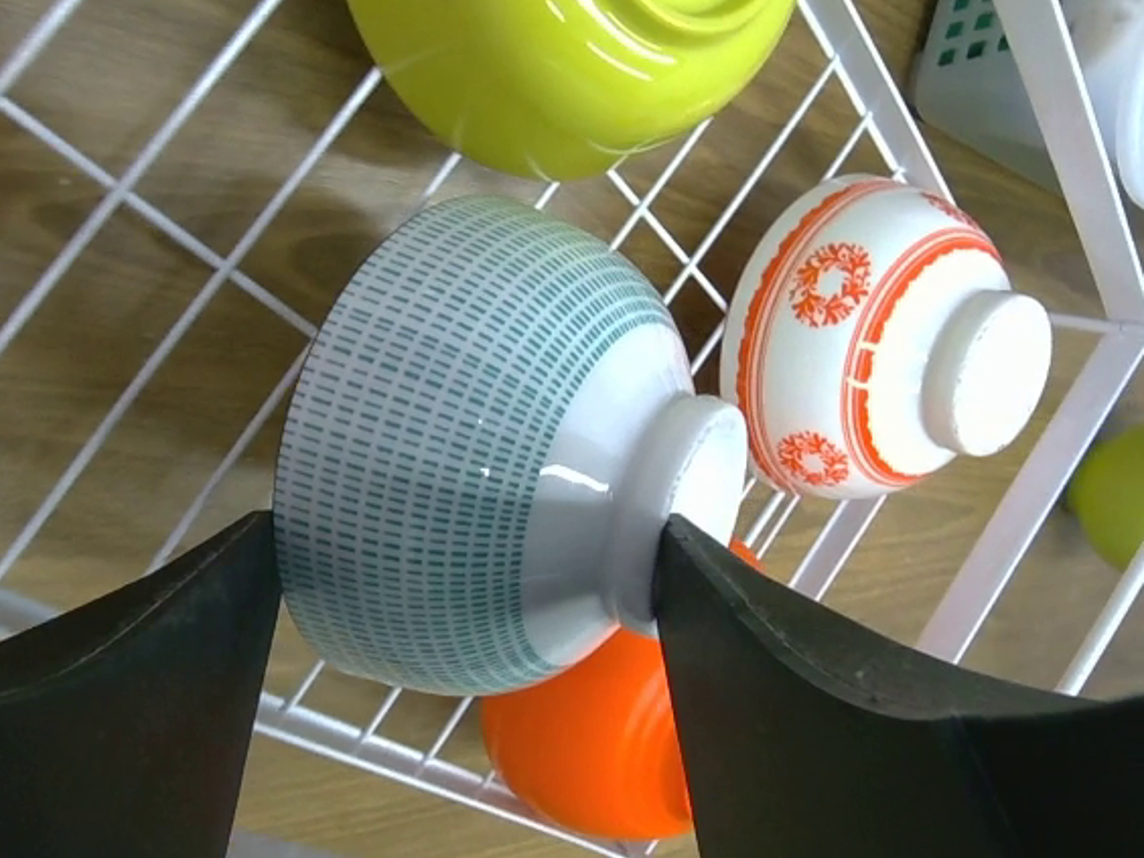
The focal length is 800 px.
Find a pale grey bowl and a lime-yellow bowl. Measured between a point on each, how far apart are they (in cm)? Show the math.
Pale grey bowl: at (475, 481), depth: about 13.0 cm
Lime-yellow bowl: at (556, 25), depth: about 15.1 cm
Difference in the image plane: about 8.7 cm
Depth difference = 15.1 - 13.0 = 2.1 cm
Total distance = sqrt(difference in the image plane^2 + depth difference^2) = sqrt(8.7^2 + 2.1^2) = 8.9 cm
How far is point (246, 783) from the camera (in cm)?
26.2
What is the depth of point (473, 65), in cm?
16.2
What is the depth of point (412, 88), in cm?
17.7
